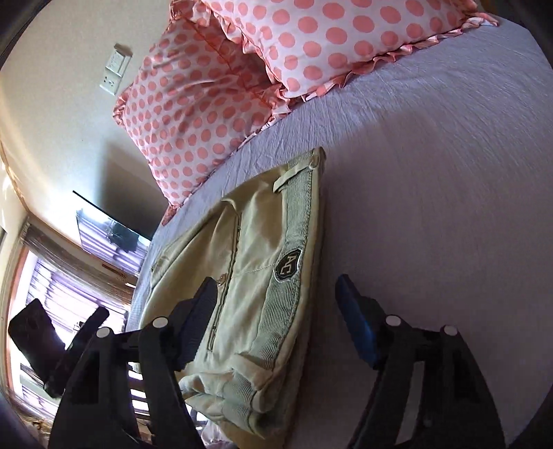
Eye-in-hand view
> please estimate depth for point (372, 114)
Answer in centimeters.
Approx. 18 cm.
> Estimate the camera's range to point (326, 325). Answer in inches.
Approx. 5 in.
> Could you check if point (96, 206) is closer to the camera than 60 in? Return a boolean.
True
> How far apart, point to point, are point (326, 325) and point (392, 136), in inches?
Approx. 6 in.
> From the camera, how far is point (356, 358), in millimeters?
Approx. 95 mm.
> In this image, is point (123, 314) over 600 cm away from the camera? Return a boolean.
False
